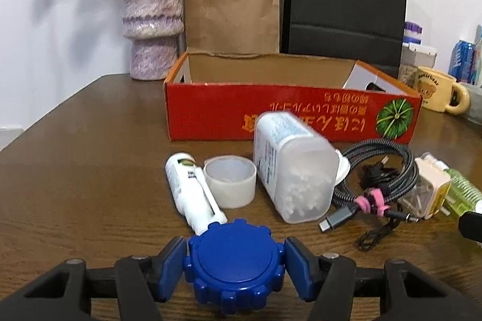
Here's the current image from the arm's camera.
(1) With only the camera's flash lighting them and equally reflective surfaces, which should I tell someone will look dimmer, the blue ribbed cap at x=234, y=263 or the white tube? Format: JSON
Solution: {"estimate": "the white tube"}
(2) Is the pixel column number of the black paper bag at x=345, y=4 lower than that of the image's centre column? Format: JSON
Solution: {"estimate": "no"}
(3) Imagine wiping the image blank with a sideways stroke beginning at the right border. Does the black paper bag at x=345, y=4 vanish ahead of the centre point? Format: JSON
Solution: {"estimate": "yes"}
